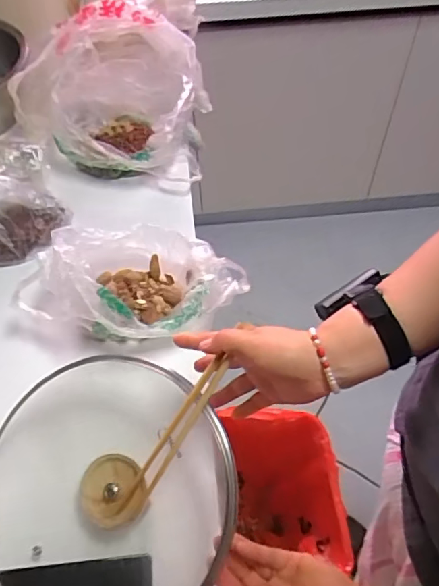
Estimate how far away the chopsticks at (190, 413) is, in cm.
52.4
